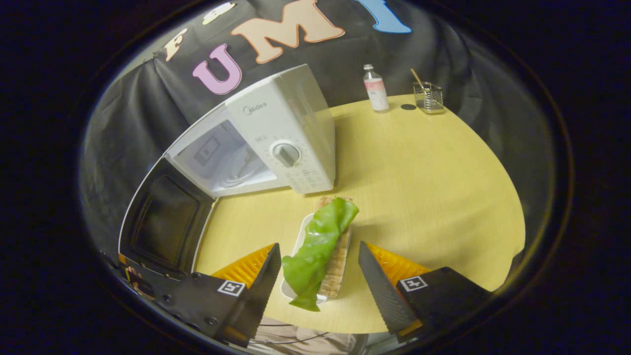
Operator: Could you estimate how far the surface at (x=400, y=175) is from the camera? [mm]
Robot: 276
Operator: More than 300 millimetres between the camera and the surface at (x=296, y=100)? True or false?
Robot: False.
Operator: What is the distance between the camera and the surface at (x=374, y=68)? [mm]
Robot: 424
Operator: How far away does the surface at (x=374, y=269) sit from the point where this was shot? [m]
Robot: 0.095
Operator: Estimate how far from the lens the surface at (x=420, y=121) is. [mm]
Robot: 358
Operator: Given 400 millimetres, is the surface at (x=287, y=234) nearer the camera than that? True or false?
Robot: True.
